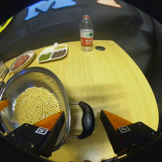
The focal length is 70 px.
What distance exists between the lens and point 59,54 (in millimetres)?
321

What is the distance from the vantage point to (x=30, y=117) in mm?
145

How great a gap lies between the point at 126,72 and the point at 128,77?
1.04 inches

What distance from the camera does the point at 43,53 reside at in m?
0.348

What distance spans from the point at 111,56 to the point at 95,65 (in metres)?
0.105

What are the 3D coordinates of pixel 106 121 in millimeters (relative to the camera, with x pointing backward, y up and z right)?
(-102, -79, 44)

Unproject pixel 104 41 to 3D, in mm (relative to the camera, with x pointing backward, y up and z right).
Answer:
(-408, 303, 158)

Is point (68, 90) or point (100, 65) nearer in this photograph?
point (68, 90)

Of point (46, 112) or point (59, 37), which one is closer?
point (46, 112)

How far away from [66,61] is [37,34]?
1.160ft

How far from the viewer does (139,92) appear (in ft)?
0.589

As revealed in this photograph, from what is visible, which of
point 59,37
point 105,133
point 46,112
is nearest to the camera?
point 105,133

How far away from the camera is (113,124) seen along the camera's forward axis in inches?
3.25

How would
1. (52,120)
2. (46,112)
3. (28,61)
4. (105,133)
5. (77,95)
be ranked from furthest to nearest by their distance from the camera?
(28,61) → (77,95) → (46,112) → (105,133) → (52,120)

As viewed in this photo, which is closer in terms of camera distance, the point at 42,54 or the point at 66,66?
the point at 66,66

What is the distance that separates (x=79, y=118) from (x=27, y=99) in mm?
179

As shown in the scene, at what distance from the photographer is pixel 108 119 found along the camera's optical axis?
100 mm

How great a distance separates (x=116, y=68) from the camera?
251 millimetres

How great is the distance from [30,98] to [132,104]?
0.318 meters

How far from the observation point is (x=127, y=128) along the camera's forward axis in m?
0.060

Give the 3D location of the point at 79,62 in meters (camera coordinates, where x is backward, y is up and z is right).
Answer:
(-0.287, 0.085, -0.008)

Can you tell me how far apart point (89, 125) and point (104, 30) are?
54.3 cm

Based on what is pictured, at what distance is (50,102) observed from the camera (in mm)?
176
